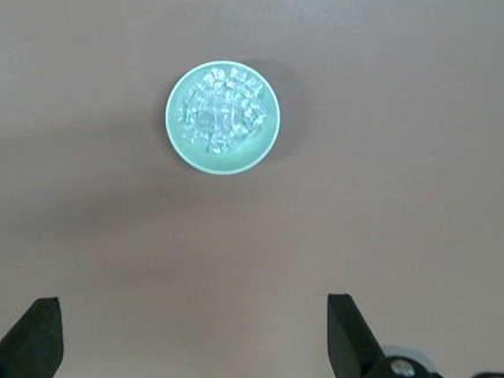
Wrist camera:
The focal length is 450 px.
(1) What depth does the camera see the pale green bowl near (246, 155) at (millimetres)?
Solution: It's about 561 millimetres away.
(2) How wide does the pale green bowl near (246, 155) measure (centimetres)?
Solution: Close to 13.6 centimetres.
